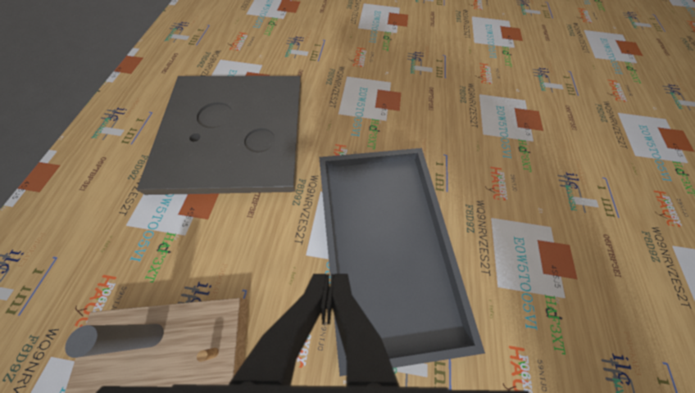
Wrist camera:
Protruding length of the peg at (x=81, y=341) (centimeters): 7
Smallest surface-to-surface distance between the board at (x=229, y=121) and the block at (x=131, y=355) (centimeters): 12
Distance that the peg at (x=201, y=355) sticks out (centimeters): 2
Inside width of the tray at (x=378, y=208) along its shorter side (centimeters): 11
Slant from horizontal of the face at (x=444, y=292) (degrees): 0
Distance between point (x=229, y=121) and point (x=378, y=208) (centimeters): 22
